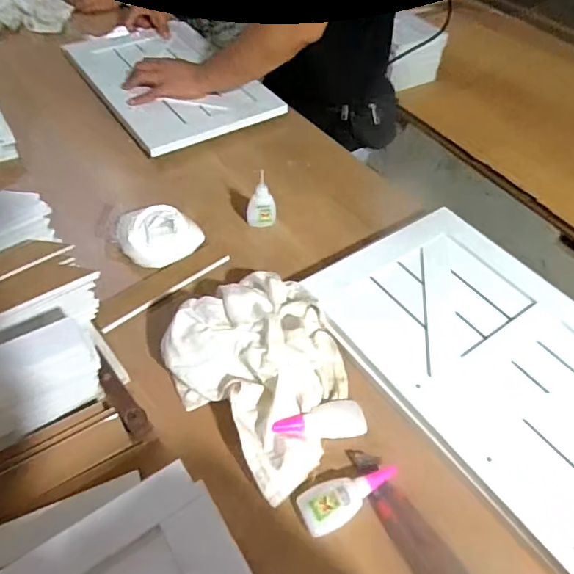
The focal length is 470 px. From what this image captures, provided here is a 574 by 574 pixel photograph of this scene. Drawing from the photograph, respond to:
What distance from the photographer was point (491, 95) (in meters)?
2.359

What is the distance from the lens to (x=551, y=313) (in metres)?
0.576

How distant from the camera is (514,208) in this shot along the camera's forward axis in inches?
65.70

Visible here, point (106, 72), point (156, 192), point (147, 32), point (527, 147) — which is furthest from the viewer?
point (527, 147)

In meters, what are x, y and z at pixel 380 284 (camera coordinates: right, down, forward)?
(0.121, -0.003, 0.602)

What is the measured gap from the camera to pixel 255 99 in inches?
33.95

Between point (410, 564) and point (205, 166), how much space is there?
0.616m

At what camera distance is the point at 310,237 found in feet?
2.261

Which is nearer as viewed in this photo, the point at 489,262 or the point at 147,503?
the point at 147,503

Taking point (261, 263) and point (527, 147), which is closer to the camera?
point (261, 263)

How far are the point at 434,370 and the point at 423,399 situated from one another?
4.3 centimetres

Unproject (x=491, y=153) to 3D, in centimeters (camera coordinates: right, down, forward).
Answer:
(107.7, -70.5, 245.9)

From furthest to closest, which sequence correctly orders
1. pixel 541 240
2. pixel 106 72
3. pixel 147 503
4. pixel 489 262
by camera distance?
1. pixel 541 240
2. pixel 106 72
3. pixel 489 262
4. pixel 147 503

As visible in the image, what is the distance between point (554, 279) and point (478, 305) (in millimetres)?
1230

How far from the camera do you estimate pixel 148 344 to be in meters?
0.558

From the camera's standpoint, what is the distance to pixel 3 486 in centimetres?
43.3

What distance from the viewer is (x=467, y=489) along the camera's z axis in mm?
446

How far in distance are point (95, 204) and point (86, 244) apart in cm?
6.1

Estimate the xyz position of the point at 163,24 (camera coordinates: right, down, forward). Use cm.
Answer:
(-27.3, -57.9, 103.0)

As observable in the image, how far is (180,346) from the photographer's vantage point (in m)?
0.489

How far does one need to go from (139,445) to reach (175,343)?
108 mm

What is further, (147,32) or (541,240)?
(541,240)

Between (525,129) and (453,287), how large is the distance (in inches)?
84.53
